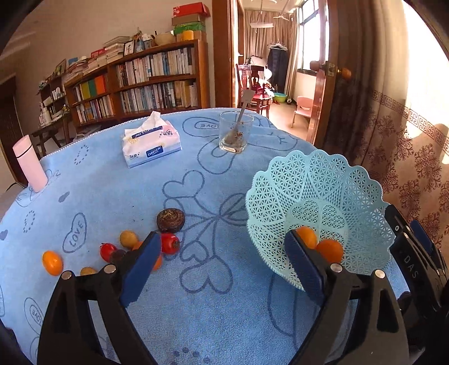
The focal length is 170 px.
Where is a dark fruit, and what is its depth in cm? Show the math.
Pixel: (170, 219)
Endpoints: (156, 220), (185, 220)
Size in pixels = 185 - 156 = 29 px
Physical size ~ 3.9 cm
Depth = focal length * physical size / size in pixels = 170 * 3.9 / 29 = 22.9 cm
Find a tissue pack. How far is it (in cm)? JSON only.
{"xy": [156, 138], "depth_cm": 33.2}
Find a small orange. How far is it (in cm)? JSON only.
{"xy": [307, 235], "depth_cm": 17.5}
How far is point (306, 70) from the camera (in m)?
2.901
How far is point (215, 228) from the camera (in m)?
0.227
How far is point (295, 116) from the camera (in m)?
2.800
